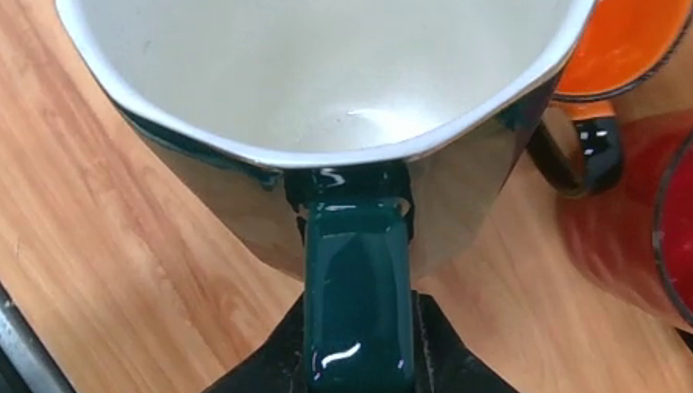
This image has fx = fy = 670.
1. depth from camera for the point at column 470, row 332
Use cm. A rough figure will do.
approx. 30 centimetres
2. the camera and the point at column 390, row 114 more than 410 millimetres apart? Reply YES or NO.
NO
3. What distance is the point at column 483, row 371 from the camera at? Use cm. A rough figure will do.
approx. 10 centimetres
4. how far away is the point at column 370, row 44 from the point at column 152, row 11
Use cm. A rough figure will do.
approx. 6 centimetres
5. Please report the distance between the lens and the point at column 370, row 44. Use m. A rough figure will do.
approx. 0.16 metres
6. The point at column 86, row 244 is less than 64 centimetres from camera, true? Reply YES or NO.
YES
